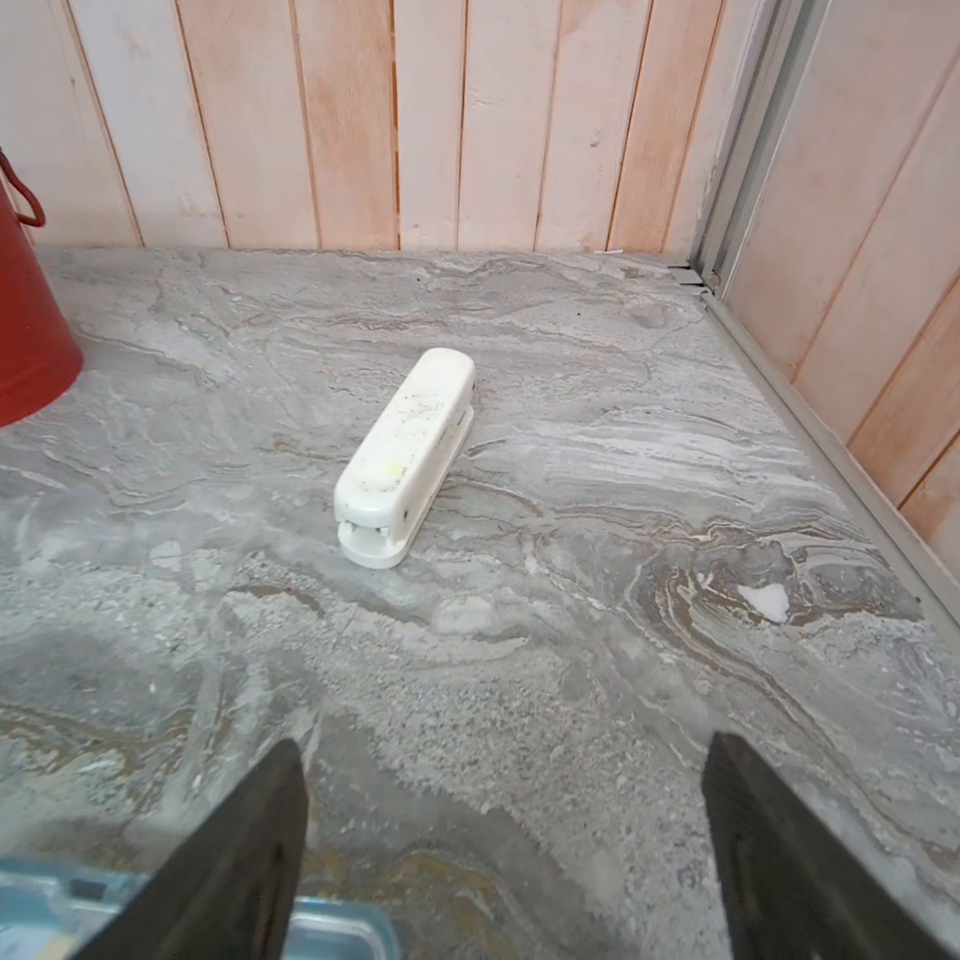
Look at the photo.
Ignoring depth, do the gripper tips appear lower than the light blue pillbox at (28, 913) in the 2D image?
No.
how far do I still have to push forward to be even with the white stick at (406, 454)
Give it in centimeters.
Approx. 14.6 cm.
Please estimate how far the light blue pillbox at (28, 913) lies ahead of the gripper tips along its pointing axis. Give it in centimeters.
Approx. 1.6 cm.
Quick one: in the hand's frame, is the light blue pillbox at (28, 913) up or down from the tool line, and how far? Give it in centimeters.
Down 7.7 cm.
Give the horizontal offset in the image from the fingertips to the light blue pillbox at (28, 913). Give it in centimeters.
Left 12.5 cm.
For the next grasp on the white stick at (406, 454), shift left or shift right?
Left.
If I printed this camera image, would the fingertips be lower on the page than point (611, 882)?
No.
